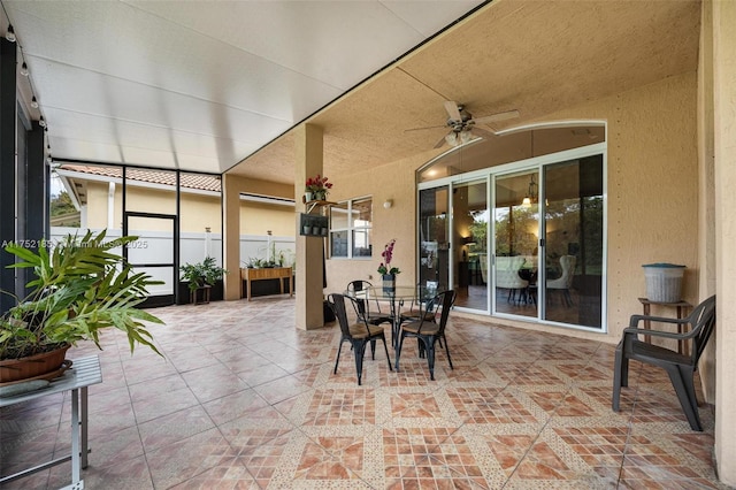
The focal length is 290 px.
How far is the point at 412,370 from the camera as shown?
9.82 feet

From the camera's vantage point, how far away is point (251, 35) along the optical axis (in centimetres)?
264

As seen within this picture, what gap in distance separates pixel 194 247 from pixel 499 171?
22.7 ft

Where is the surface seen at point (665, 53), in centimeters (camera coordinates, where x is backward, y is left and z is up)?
(-290, -295, 190)

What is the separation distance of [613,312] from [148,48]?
19.6ft

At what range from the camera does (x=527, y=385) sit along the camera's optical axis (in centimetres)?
263

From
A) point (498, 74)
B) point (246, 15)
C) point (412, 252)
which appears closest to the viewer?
point (246, 15)

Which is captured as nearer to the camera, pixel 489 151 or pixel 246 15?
pixel 246 15

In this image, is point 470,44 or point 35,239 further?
point 35,239

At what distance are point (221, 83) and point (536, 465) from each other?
14.6 ft

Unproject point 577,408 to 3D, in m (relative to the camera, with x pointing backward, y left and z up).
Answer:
(-2.25, -1.61, -1.26)

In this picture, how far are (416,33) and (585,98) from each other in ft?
8.70

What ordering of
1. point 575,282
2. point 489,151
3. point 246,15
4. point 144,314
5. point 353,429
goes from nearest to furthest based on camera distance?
point 144,314 → point 353,429 → point 246,15 → point 575,282 → point 489,151

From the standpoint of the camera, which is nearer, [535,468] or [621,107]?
[535,468]

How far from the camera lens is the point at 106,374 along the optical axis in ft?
9.80

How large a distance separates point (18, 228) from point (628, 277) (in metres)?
7.62

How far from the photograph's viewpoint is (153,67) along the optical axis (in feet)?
10.0

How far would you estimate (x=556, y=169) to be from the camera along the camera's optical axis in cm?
432

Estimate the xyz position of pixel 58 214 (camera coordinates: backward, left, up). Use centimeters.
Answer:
(-562, 596, 59)

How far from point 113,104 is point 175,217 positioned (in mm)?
3463

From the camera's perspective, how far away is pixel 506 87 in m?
3.49

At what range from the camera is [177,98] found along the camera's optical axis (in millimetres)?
3709

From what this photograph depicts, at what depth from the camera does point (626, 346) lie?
7.54ft
